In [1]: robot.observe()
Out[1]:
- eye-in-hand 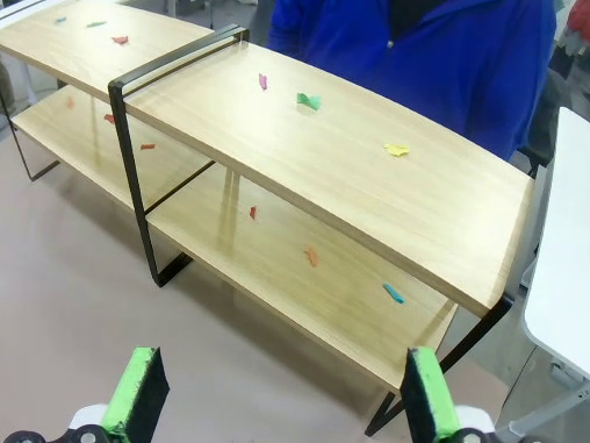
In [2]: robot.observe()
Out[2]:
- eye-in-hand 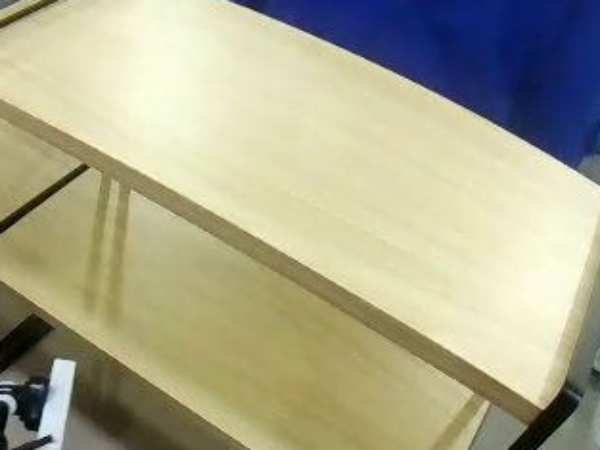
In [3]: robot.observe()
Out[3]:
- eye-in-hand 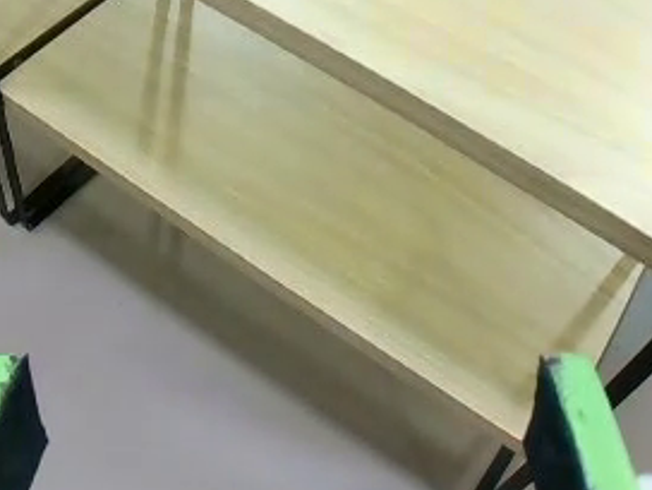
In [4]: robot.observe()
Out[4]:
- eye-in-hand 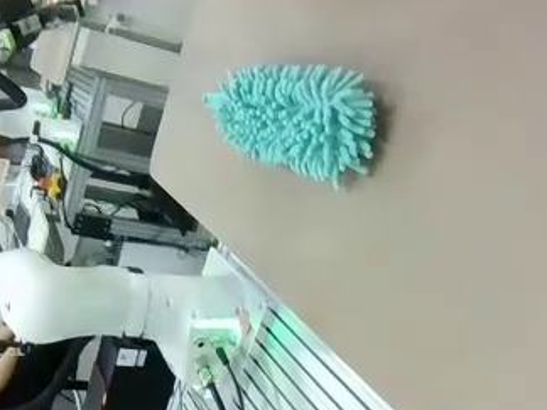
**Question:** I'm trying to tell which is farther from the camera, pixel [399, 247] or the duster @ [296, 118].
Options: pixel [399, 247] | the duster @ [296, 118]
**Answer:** the duster @ [296, 118]

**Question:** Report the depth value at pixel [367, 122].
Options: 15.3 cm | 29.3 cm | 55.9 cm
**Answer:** 55.9 cm

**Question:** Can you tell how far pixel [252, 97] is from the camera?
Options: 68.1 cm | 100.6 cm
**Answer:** 68.1 cm

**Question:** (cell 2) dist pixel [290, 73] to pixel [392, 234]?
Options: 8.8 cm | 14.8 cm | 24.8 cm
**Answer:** 14.8 cm

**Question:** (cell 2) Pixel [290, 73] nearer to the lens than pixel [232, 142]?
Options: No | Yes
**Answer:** No

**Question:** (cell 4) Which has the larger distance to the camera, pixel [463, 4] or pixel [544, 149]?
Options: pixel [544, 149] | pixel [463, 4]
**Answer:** pixel [463, 4]

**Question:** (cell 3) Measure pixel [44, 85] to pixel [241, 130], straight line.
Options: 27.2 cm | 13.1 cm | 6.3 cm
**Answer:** 13.1 cm

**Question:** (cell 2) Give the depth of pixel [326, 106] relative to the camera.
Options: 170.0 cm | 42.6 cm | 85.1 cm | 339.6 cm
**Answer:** 42.6 cm

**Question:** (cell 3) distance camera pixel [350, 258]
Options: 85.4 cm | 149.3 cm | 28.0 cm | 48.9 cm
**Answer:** 48.9 cm

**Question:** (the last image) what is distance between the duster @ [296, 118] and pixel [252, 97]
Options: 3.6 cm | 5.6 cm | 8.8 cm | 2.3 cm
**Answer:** 8.8 cm

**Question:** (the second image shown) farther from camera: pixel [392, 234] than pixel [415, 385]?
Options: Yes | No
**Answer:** No

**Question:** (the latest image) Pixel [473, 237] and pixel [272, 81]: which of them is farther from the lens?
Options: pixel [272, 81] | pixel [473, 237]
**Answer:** pixel [272, 81]

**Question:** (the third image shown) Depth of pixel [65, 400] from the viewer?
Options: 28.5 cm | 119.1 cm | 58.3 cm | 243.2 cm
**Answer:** 58.3 cm

